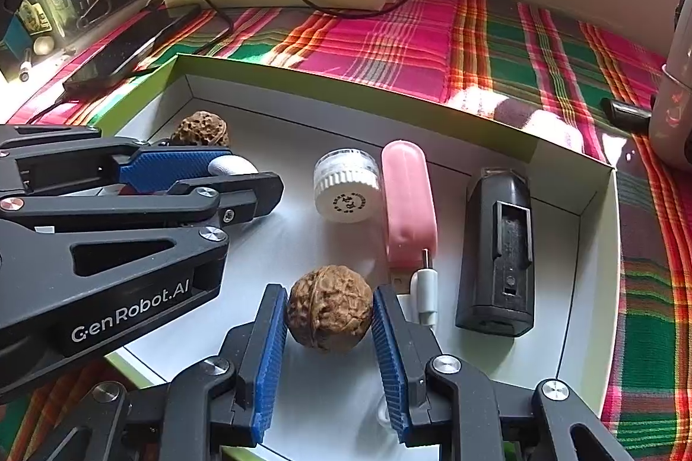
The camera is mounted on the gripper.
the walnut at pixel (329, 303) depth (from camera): 4.1 inches.
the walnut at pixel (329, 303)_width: 1.0 inches.
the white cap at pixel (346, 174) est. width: 1.0 inches.
